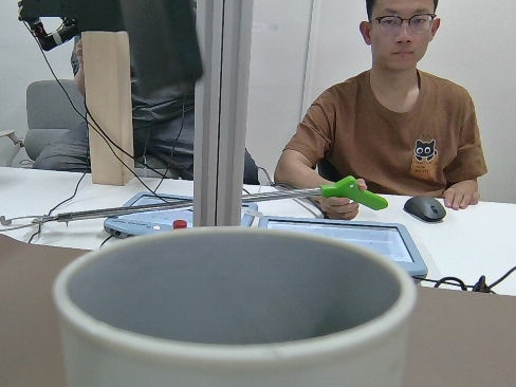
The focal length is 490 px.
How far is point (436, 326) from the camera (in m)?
0.558
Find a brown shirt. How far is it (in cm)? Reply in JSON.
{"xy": [422, 150], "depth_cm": 139.6}
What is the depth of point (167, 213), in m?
1.062
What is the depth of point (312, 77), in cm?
236.4
